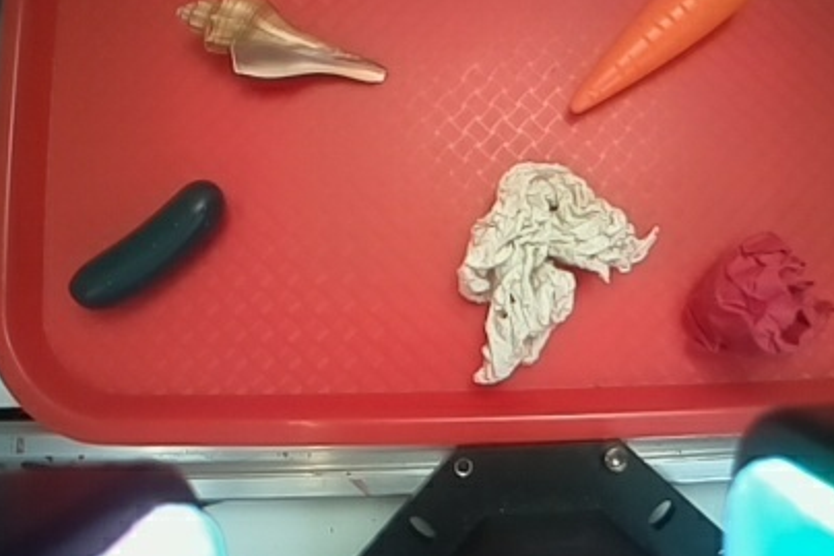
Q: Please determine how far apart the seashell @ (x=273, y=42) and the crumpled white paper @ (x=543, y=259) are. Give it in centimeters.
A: Somewhere around 13.9 centimeters.
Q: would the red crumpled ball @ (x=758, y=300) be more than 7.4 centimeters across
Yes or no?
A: no
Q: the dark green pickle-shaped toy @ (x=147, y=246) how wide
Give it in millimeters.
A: 21 millimeters or so.
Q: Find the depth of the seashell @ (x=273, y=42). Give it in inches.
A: Depth: 10.8 inches.
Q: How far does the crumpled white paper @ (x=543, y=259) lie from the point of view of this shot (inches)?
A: The depth is 10.4 inches.
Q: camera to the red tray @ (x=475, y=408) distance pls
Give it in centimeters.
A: I'd say 26.8 centimeters.
